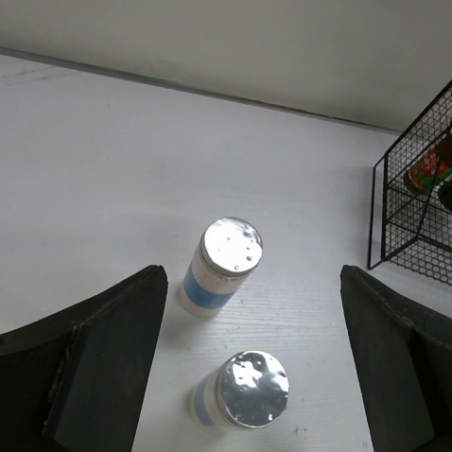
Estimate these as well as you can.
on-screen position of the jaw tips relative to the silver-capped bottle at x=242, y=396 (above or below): above
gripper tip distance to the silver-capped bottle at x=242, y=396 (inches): 7
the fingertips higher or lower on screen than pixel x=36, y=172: lower
